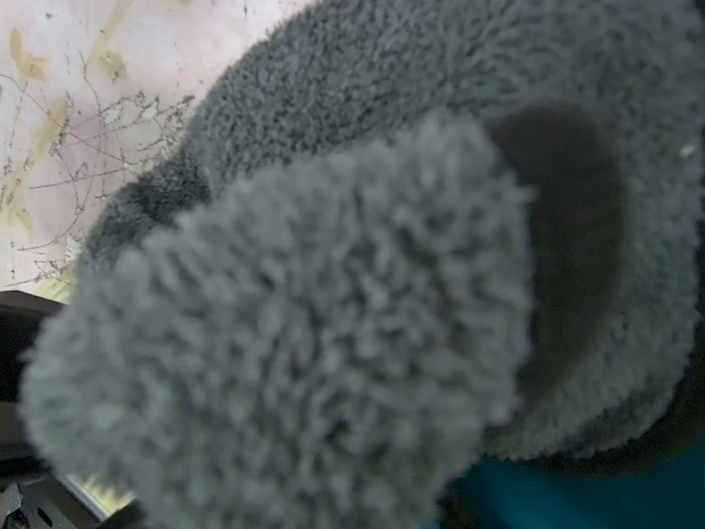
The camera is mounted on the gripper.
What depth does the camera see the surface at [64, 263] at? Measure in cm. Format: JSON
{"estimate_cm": 21.7}
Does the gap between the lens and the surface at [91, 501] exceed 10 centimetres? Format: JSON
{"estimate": true}
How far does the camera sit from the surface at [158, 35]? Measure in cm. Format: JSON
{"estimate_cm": 17.5}
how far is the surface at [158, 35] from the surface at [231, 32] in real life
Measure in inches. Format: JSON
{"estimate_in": 1.6}
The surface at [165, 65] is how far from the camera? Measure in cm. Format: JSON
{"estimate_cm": 17.6}
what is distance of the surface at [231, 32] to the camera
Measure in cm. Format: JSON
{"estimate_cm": 16.2}
